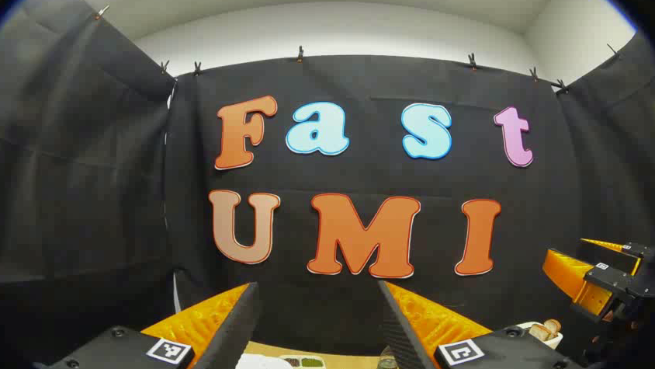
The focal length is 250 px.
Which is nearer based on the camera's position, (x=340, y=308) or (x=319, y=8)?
(x=340, y=308)

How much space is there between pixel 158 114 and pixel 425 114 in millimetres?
1240

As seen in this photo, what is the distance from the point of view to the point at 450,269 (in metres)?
0.682

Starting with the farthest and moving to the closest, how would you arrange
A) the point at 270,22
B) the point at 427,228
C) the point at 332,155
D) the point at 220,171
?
the point at 270,22, the point at 220,171, the point at 332,155, the point at 427,228

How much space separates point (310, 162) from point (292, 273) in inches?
17.87

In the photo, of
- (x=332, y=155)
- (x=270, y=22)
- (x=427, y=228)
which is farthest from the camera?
(x=270, y=22)

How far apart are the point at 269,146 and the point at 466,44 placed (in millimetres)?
1945

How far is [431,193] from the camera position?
2.477 ft

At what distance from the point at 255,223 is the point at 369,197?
0.437 m

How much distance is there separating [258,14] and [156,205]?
6.231 ft

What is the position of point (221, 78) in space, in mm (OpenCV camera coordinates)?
(-549, -632, 1109)

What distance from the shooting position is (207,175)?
1.011 meters

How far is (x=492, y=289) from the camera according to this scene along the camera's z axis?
59.8cm

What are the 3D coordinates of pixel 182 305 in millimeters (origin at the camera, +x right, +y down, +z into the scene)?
(-730, 704, 965)

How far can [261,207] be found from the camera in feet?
2.952

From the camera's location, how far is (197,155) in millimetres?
1062

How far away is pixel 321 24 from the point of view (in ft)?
5.287

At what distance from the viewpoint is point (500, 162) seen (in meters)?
0.699

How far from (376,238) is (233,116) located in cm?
83.1

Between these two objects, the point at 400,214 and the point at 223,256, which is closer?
the point at 400,214

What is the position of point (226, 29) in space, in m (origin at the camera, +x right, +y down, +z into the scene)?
(-0.830, -1.498, 1.583)

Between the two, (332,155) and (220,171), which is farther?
(220,171)

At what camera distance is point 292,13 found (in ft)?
5.275
